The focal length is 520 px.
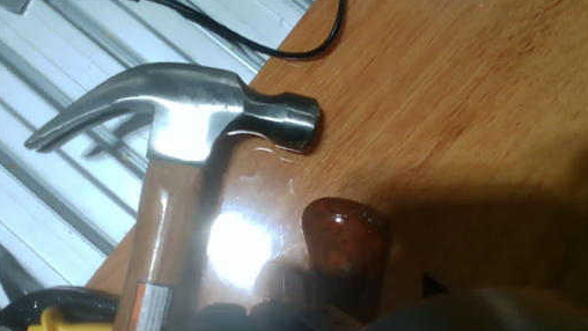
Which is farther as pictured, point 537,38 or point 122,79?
point 537,38

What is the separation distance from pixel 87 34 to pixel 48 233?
0.394 ft

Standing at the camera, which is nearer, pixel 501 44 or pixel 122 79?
pixel 122 79

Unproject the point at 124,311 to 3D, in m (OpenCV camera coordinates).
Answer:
(-0.081, 0.070, 0.248)

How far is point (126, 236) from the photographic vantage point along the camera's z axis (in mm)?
296

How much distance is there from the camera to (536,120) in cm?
29.5

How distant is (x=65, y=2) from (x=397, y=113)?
0.686ft

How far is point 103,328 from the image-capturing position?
263 mm

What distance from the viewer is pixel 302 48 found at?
302 millimetres

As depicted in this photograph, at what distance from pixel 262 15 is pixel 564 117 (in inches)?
7.02

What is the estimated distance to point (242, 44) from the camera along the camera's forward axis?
1.006ft

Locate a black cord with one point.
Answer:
(208, 19)

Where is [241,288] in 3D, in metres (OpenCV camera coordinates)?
(-0.029, 0.069, 0.290)

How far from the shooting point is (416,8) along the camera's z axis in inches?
11.93

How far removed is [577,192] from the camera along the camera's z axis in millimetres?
291

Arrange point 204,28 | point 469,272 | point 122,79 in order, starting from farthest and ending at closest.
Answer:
point 204,28 → point 469,272 → point 122,79

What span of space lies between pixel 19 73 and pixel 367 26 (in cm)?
20.8

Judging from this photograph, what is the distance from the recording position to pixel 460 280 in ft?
0.943
